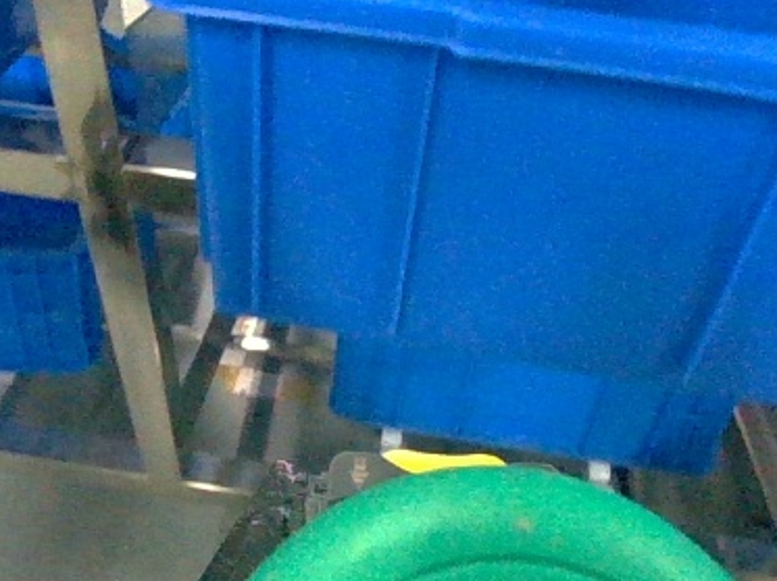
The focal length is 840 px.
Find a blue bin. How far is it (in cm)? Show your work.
Pixel: (657, 423)
Edge pixels: (337, 378), (719, 439)
Size in pixels = sqrt((719 - 337)**2 + (439 - 378)**2) = 387 px
Real size ~ 40.4 cm
Distance = focal length * real size / size in pixels = 840 * 40.4 / 387 = 87.7 cm
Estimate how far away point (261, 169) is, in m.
0.350
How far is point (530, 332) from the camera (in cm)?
38.8
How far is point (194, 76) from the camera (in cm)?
33.7
